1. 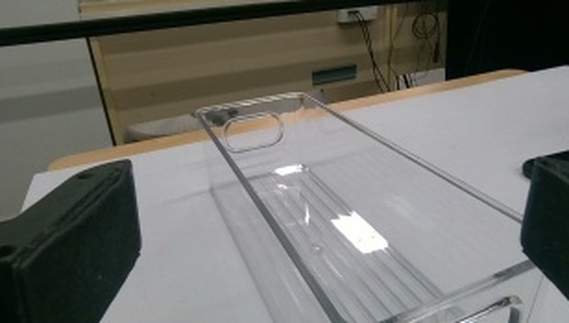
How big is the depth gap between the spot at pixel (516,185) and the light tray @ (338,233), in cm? Roughly 4.6 cm farther from the camera.
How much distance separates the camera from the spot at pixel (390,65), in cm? Its depth is about 180.6 cm.
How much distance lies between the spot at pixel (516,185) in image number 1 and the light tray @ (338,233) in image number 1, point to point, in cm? That's roughly 16.6 cm.
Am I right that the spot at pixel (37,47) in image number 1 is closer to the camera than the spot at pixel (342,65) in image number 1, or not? yes
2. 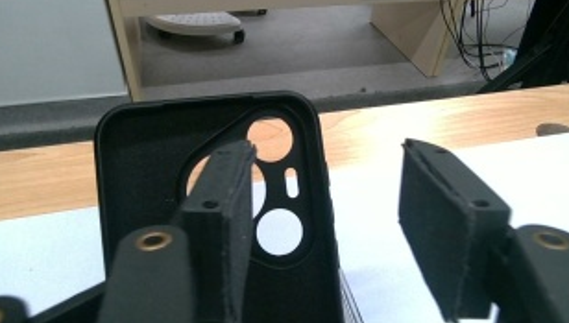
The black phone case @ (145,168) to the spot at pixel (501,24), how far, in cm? Estimated: 180.2 cm.
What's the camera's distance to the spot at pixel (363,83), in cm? About 160.7 cm.
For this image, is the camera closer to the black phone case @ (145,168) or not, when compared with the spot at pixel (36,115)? yes
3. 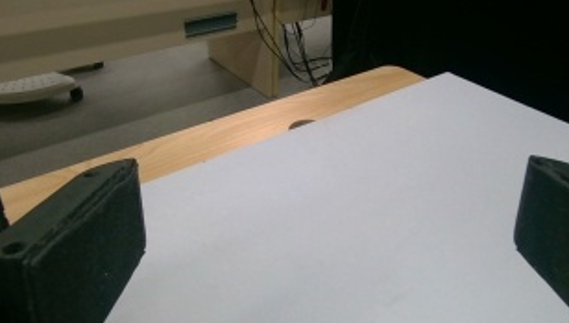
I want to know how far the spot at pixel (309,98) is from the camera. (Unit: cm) The spot at pixel (309,98) sits about 55.7 cm away.
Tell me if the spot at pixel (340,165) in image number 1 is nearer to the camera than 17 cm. no
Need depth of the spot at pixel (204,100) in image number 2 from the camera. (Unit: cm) The spot at pixel (204,100) in image number 2 sits about 14.6 cm away.
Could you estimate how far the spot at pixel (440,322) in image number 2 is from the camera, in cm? Estimated at 21.8 cm.
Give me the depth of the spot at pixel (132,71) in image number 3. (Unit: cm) I'd say 201.2 cm.
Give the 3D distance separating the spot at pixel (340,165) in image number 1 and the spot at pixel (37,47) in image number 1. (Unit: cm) approx 127.7 cm
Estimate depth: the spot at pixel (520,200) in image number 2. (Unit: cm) Its depth is about 28.9 cm.
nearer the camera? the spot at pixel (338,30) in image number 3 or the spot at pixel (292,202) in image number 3 The spot at pixel (292,202) in image number 3, it seems.
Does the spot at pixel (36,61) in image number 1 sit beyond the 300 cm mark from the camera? no
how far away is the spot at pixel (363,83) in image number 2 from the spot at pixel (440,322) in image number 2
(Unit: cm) I'd say 146.5 cm.
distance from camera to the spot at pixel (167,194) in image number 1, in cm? Depth: 36.8 cm.
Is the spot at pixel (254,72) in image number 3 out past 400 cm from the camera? no
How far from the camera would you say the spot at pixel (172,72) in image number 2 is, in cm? Approximately 159.9 cm.
